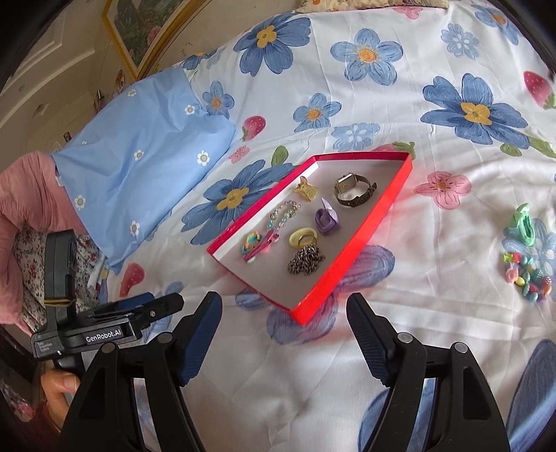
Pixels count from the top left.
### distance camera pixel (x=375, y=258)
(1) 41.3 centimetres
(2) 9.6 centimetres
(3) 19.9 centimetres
(3)

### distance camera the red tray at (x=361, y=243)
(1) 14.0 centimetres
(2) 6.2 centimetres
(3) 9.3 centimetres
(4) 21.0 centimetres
(4)

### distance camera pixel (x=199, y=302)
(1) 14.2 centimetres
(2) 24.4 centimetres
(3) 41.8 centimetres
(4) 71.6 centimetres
(2)

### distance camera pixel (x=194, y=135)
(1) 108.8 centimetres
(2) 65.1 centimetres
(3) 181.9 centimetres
(2)

